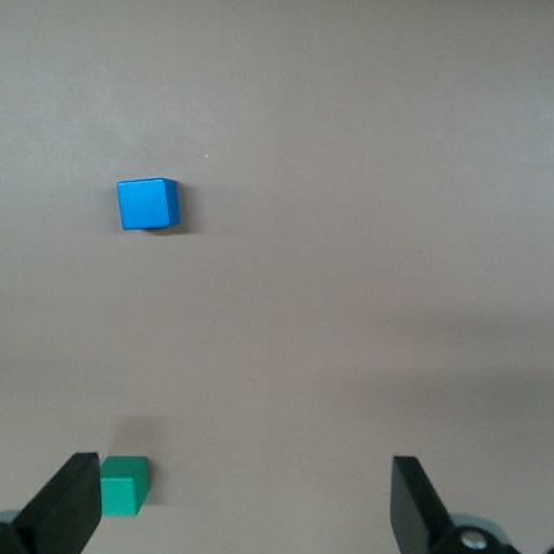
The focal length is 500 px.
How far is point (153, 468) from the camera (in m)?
0.606
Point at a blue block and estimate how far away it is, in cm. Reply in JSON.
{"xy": [148, 201], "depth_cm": 49.2}
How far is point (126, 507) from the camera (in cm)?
56.4
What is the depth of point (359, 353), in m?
0.573
